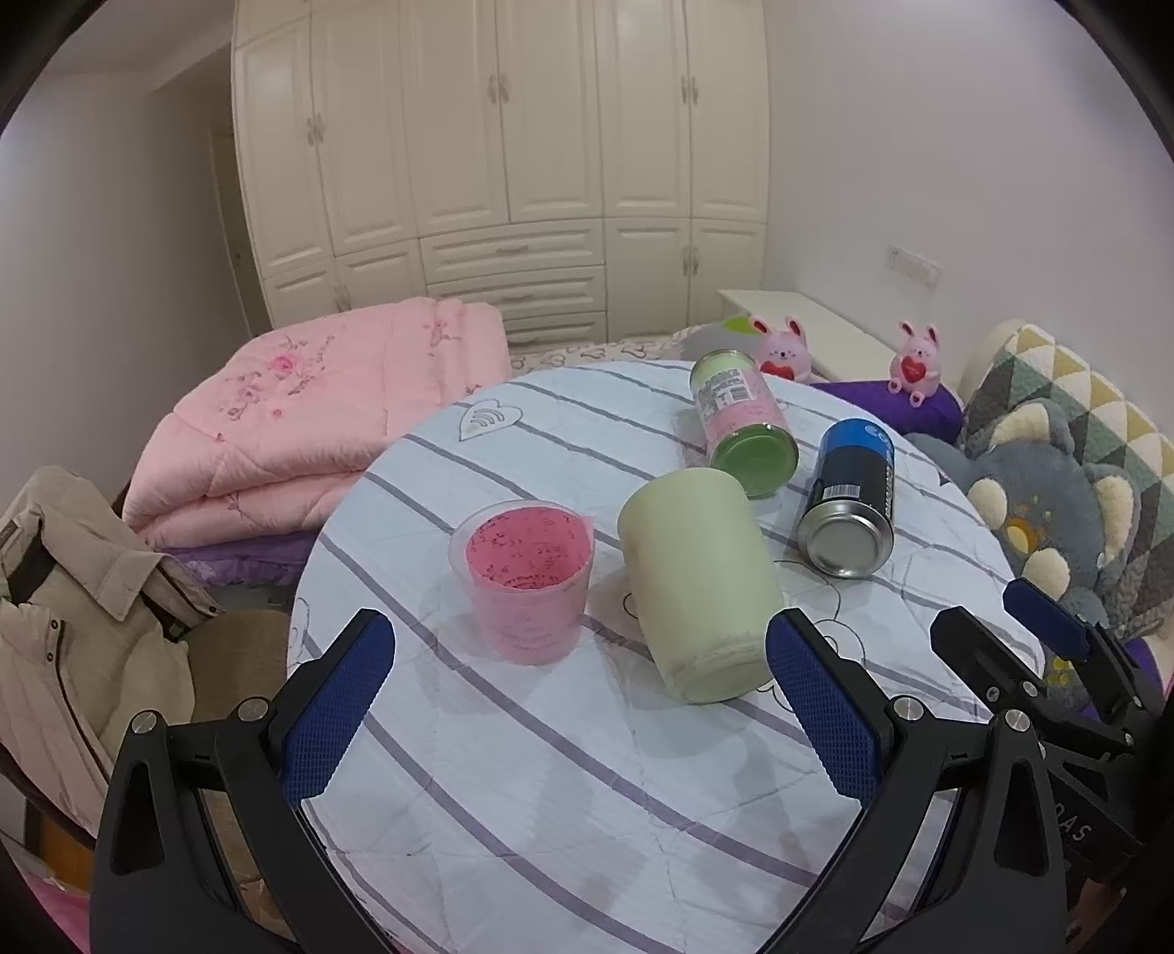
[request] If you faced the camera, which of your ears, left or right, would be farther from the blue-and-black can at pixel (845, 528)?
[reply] right
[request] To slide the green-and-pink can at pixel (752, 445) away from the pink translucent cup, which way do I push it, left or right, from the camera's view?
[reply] right
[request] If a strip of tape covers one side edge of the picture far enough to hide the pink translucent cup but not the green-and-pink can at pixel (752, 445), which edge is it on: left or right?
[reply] left
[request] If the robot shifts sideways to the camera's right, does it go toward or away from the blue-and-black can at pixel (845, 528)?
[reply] toward
